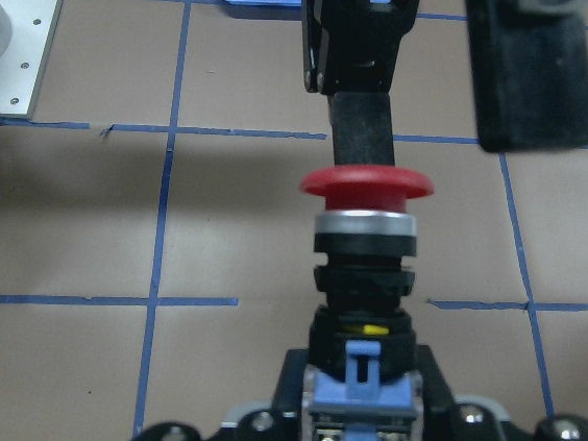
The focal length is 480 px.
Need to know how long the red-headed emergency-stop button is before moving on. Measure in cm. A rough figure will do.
4
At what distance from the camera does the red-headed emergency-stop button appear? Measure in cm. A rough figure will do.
14
